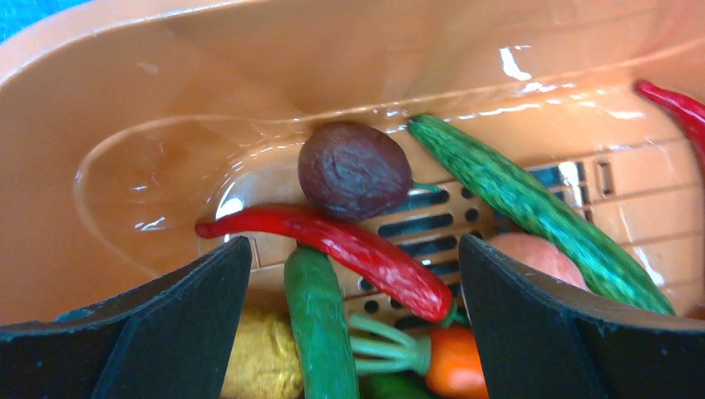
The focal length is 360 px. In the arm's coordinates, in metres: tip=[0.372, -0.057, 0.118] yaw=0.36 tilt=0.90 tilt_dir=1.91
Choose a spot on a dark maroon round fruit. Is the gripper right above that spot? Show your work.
Dark maroon round fruit: pixel (356, 182)
Going straight down, the gripper lands at: (351, 235)
Gap right in the image ~ 0.002 m
Gap up in the image ~ 0.028 m
Image right, in the arm's axes = (cos(yaw), sin(yaw)) = (cos(0.36), sin(0.36)) = (0.936, 0.352)
Image up, in the arm's axes = (-sin(yaw), cos(yaw)) = (-0.352, 0.936)
Move = gap right * image right + gap up * image up = 0.002 * (0.936, 0.352) + 0.028 * (-0.352, 0.936) = (-0.008, 0.027) m
Target = tip + move = (0.372, -0.057) + (-0.008, 0.027) = (0.364, -0.030) m
Length of the move = sqrt((-0.008)**2 + 0.027**2) = 0.028 m
Lined up (within 0.02 m)? 0.028 >= 0.02, so no
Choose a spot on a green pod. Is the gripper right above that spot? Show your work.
Green pod: pixel (488, 174)
Going straight down, the gripper lands at: (351, 235)
Gap right in the image ~ 0.078 m
Gap up in the image ~ 0.034 m
Image right, in the arm's axes = (cos(yaw), sin(yaw)) = (cos(0.36), sin(0.36)) = (0.936, 0.352)
Image up, in the arm's axes = (-sin(yaw), cos(yaw)) = (-0.352, 0.936)
Move = gap right * image right + gap up * image up = 0.078 * (0.936, 0.352) + 0.034 * (-0.352, 0.936) = (0.061, 0.059) m
Target = tip + move = (0.372, -0.057) + (0.061, 0.059) = (0.433, 0.002) m
Length of the move = sqrt(0.061**2 + 0.059**2) = 0.085 m
Lined up (within 0.02 m)? 0.085 >= 0.02, so no
